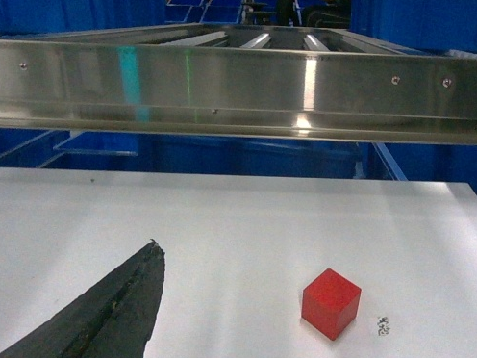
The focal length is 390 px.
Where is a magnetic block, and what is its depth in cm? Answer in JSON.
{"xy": [330, 303], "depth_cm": 30.8}
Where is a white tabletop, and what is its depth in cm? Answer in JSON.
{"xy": [215, 221], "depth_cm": 45.2}
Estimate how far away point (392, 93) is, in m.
0.44
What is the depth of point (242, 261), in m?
0.40
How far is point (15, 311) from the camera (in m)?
0.34
